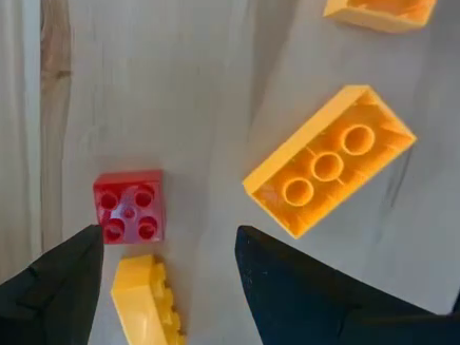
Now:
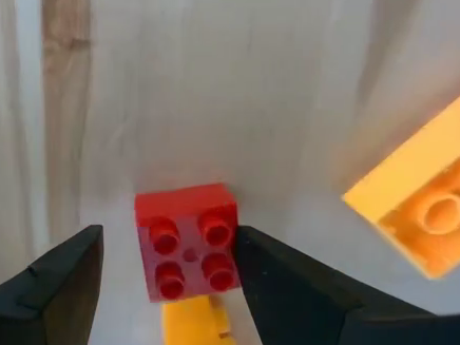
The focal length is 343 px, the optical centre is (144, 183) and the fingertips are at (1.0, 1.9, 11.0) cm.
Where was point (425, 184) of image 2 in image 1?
[280, 168]
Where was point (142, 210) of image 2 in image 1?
[100, 183]
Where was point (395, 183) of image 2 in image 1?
[267, 170]
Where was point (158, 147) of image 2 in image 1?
[115, 143]
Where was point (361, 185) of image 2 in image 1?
[253, 173]
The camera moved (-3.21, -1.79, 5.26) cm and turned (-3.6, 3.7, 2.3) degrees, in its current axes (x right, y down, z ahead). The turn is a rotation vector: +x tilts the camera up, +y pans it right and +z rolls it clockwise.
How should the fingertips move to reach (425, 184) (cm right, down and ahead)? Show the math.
Match in image 1: (280, 168)
Lens distortion: small
With the camera's turn undone = (280, 168) rotated by (3.6, -3.7, -2.3) degrees = (254, 142)
Parallax in x = 254 − 425 = -171 px
Pixels from centre = 254 − 144 = 110 px
Depth = (focal length × move right − pixels from centre × move ahead) ÷ parallax = (343 × (-3.21) − 110 × 5.26) ÷ (-171) = (-1101.03 − 578.6) ÷ (-171) = -1679.63 ÷ (-171) = 9.8 cm
Right of the camera ≈ 8.2 cm
Down from the camera ≈ 0.0 cm
Offset = (right, down, depth) − fingertips = (8.2, 0.0, 9.8) − (1.0, 1.9, 11.0) = (7.2, -1.9, -1.2) cm
Between the fingers? no
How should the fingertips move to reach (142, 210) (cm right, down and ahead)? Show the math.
Match in image 1: (100, 183)
Lens distortion: small
With the camera's turn undone = (100, 183) rotated by (3.6, -3.7, -2.3) degrees = (77, 164)
Parallax in x = 77 − 142 = -65 px
Pixels from centre = 77 − 144 = -67 px
Depth = (focal length × move right − pixels from centre × move ahead) ÷ parallax = (343 × (-3.21) − (-67) × 5.26) ÷ (-65) = (-1101.03 − (-352.42)) ÷ (-65) = -748.61 ÷ (-65) = 11.5 cm
Right of the camera = (x − centre x) × depth ÷ focal length = (142 − 144) × 11.5 ÷ 343 = -0.1 cm
Down from the camera = (y − centre y) × depth ÷ focal length = (210 − 183) × 11.5 ÷ 343 = 0.9 cm
Offset = (right, down, depth) − fingertips = (-0.1, 0.9, 11.5) − (1.0, 1.9, 11.0) = (-1.1, -1.0, 0.5) cm
Between the fingers? maybe
